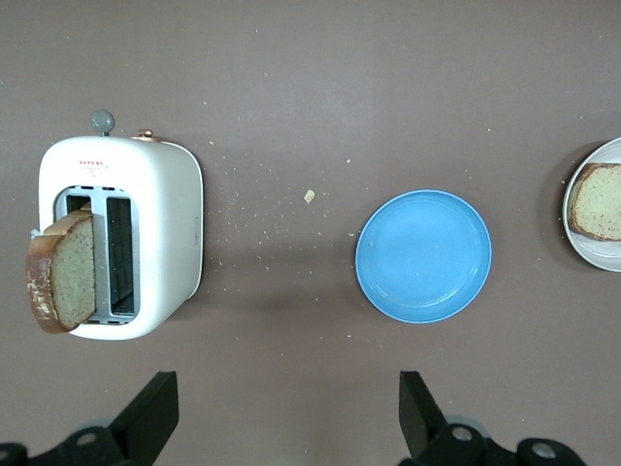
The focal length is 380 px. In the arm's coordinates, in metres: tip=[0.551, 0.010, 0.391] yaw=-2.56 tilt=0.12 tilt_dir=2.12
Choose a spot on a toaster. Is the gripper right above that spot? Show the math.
Toaster: at (141, 182)
Where the gripper would land: (307, 224)
Gap right in the picture ≈ -0.166 m
Gap up in the picture ≈ 0.075 m
Picture right, in the arm's axes = (cos(yaw), sin(yaw)) = (cos(-2.56), sin(-2.56)) = (-0.836, -0.549)
Picture up, in the arm's axes = (-sin(yaw), cos(yaw)) = (0.549, -0.836)
Move = gap right × picture right + gap up × picture up = -0.166 × (-0.836, -0.549) + 0.075 × (0.549, -0.836) = (0.180, 0.028) m
New position = tip + move = (0.551, 0.010) + (0.180, 0.028) = (0.731, 0.038) m
Length of the move = √(0.180² + 0.028²) = 0.182 m
Lined up (within 0.02 m)? 0.182 ≥ 0.02, so no
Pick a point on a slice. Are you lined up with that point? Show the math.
Slice: at (61, 261)
Where the gripper would land: (307, 224)
Gap right in the picture ≈ -0.221 m
Gap up in the picture ≈ 0.006 m, after correcting for the viewing angle (in raw pixels, the point is below the landing spot)
Picture right, in the arm's axes = (cos(yaw), sin(yaw)) = (cos(-2.56), sin(-2.56)) = (-0.836, -0.549)
Picture up, in the arm's axes = (-sin(yaw), cos(yaw)) = (0.549, -0.836)
Move = gap right × picture right + gap up × picture up = -0.221 × (-0.836, -0.549) + 0.006 × (0.549, -0.836) = (0.188, 0.116) m
New position = tip + move = (0.551, 0.010) + (0.188, 0.116) = (0.739, 0.126) m
Length of the move = √(0.188² + 0.116²) = 0.221 m
Lined up (within 0.02 m)? 0.221 ≥ 0.02, so no
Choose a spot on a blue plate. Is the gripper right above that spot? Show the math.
Blue plate: at (423, 251)
Where the gripper would land: (307, 224)
Gap right in the picture ≈ 0.173 m
Gap up in the picture ≈ -0.043 m
Picture right, in the arm's axes = (cos(yaw), sin(yaw)) = (cos(-2.56), sin(-2.56)) = (-0.836, -0.549)
Picture up, in the arm's axes = (-sin(yaw), cos(yaw)) = (0.549, -0.836)
Move = gap right × picture right + gap up × picture up = 0.173 × (-0.836, -0.549) + (-0.043) × (0.549, -0.836) = (-0.168, -0.059) m
New position = tip + move = (0.551, 0.010) + (-0.168, -0.059) = (0.383, -0.049) m
Length of the move = √((-0.168)² + (-0.059)²) = 0.178 m
Lined up (within 0.02 m)? 0.178 ≥ 0.02, so no
